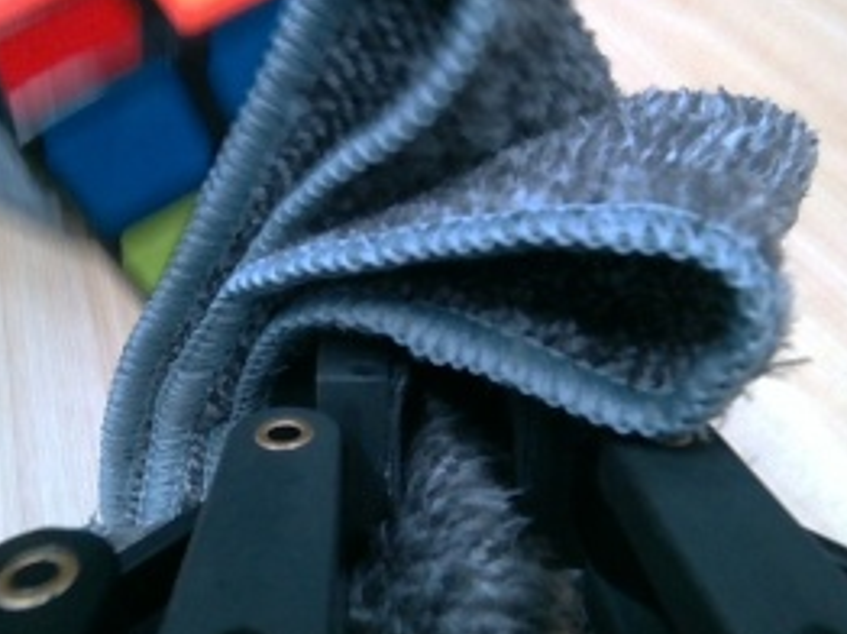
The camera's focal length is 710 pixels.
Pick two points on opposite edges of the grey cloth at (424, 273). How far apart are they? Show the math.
Real size ≈ 6.0 cm
Opposite edges: (214, 174), (720, 412)
Apparent size = sqrt((720 - 214)^2 + (412 - 174)^2) = 559 px
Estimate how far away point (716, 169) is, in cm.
6.8
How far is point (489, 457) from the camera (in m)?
0.08
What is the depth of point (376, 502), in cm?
7.8
